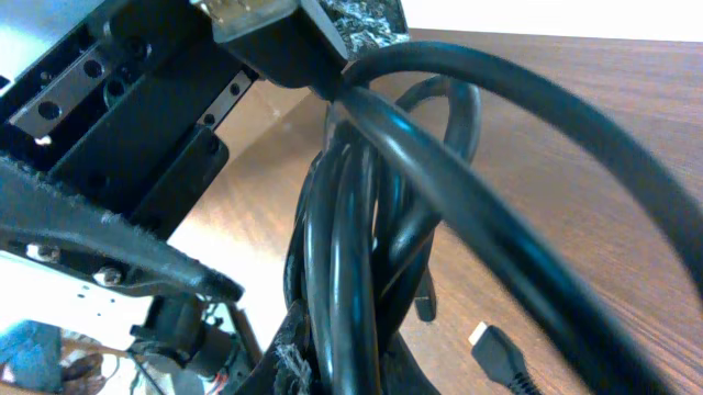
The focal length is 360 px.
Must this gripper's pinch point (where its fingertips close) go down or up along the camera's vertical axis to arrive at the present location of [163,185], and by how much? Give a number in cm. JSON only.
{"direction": "up", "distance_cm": 3.9}

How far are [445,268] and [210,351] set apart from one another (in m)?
0.326

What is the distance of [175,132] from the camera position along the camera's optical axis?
147 mm

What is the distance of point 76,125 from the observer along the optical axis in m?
0.127

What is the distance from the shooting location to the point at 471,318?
1.311 feet

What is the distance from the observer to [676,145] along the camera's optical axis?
1.339 feet

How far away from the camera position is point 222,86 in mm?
159

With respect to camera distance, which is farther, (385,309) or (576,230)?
(576,230)

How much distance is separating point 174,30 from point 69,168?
0.205 ft

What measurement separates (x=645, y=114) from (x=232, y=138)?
2.819ft

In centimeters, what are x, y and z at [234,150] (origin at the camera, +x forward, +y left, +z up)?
(97.3, 31.2, 12.3)

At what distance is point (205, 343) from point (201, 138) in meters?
0.401

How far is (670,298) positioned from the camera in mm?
322

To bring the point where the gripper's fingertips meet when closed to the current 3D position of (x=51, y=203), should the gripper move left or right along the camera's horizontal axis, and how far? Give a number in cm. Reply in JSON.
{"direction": "left", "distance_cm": 7.5}

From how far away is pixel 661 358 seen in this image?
0.985 ft

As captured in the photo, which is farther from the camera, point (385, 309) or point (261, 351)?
point (261, 351)

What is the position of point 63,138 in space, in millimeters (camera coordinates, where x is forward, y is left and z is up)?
(124, 101, 20)

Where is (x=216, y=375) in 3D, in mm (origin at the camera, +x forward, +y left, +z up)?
(480, 179, -244)

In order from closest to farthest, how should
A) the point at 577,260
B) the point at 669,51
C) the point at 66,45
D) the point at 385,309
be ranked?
the point at 385,309 < the point at 66,45 < the point at 577,260 < the point at 669,51

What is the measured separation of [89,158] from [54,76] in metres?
0.029

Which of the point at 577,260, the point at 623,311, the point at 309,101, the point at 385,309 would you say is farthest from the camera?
the point at 309,101

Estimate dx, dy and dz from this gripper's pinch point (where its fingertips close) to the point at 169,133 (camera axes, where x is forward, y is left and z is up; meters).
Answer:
(0.051, 0.073, 0.061)

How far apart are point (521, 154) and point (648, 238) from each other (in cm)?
19.1

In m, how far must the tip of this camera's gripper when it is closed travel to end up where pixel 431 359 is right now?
0.345

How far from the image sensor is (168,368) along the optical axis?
0.427m

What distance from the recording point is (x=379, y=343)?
69mm

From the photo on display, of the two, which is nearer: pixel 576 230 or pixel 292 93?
pixel 576 230
